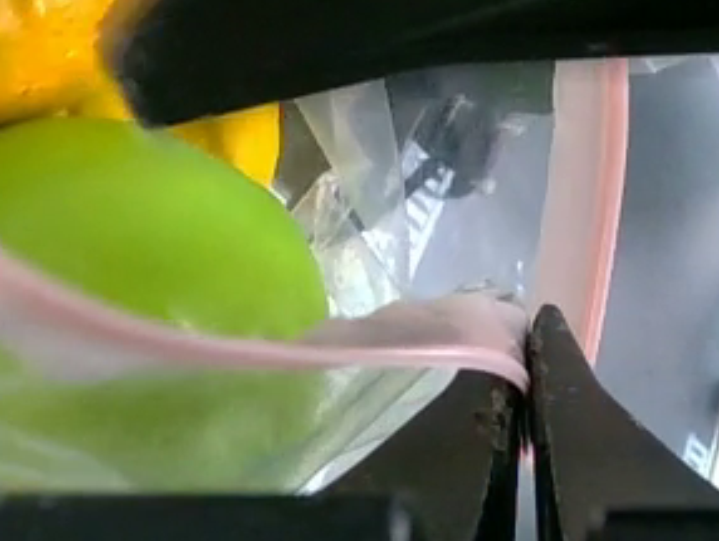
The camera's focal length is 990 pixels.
depth check: the point at 531,169 vs the point at 307,3, which is farther
The point at 531,169 is farther.
Is the point at 566,39 or the point at 687,154 the nearer one?
The point at 566,39.
What's the range from the camera to the point at 363,501?
Maybe 1.5 inches.
Where along the depth axis is the point at 524,245, counting from the camera?
About 23.6 inches from the camera.
